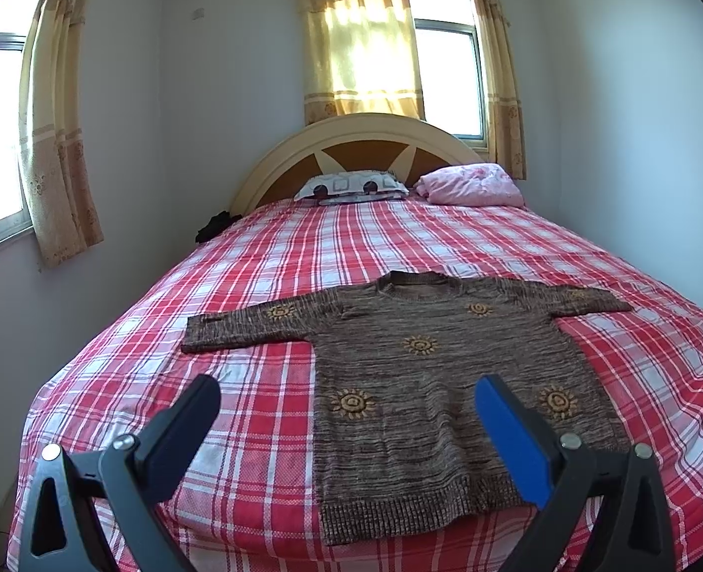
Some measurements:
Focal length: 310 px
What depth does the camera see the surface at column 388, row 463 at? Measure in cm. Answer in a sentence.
Looking through the camera, the surface at column 388, row 463 is about 27.1 centimetres away.
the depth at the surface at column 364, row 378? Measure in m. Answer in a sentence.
From the viewpoint of this photo, the surface at column 364, row 378 is 0.396 metres away.
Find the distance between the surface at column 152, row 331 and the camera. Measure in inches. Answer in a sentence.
The surface at column 152, row 331 sits 21.1 inches from the camera.
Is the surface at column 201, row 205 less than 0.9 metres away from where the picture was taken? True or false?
False
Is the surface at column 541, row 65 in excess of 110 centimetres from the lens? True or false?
True
